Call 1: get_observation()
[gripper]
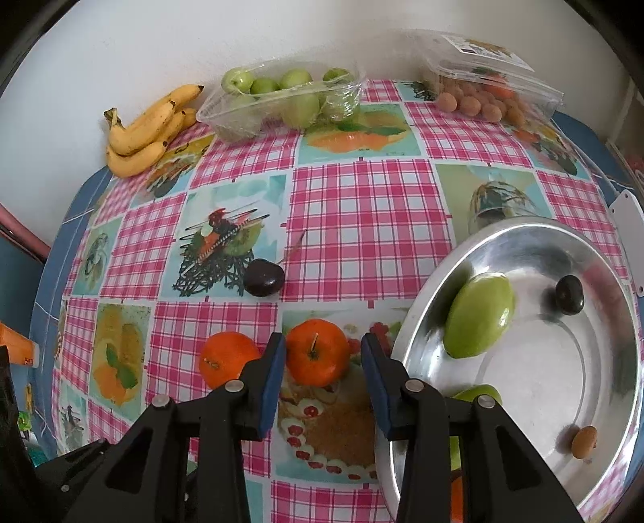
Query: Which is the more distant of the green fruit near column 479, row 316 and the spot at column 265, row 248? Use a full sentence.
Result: For the green fruit near column 479, row 316 versus the spot at column 265, row 248, the deeper object is the spot at column 265, row 248.
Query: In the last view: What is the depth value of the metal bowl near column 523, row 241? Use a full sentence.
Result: The metal bowl near column 523, row 241 lies at roughly 12.5 centimetres from the camera.
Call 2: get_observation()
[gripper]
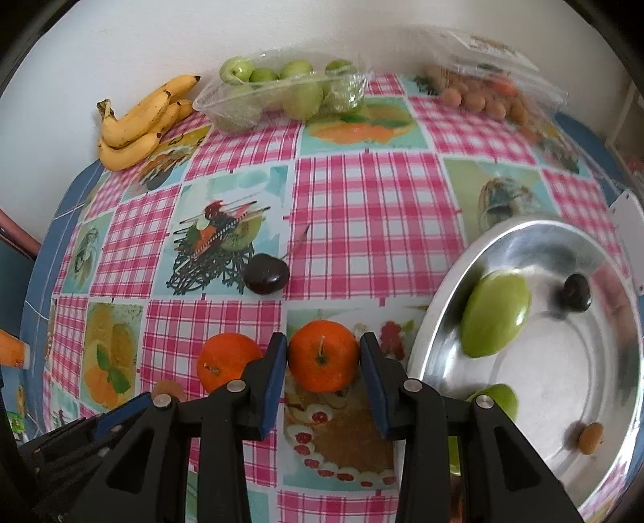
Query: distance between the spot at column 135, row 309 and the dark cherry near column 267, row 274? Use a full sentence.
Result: Taking depth into account, the spot at column 135, row 309 and the dark cherry near column 267, row 274 are 14.2 centimetres apart.
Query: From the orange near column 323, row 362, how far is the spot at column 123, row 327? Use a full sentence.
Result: Measured point to point, the orange near column 323, row 362 and the spot at column 123, row 327 are 19.3 centimetres apart.
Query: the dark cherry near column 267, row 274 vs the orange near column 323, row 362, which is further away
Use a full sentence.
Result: Comparing how far the dark cherry near column 267, row 274 and the orange near column 323, row 362 are from the camera, the farther is the dark cherry.
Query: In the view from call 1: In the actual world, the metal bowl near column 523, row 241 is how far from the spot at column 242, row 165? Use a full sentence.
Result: Taking depth into account, the metal bowl near column 523, row 241 and the spot at column 242, row 165 are 26.0 centimetres apart.
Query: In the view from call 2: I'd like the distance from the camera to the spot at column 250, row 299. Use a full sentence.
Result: Looking through the camera, the spot at column 250, row 299 is about 16.1 centimetres away.
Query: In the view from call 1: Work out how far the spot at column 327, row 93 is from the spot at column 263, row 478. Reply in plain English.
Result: Straight-line distance, the spot at column 327, row 93 to the spot at column 263, row 478: 31.8 centimetres.
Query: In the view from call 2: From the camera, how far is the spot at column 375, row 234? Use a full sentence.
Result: The spot at column 375, row 234 is at a depth of 16.3 centimetres.
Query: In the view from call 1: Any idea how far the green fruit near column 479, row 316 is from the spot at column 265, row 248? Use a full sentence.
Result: distance from the green fruit near column 479, row 316 to the spot at column 265, row 248 is roughly 15.5 centimetres
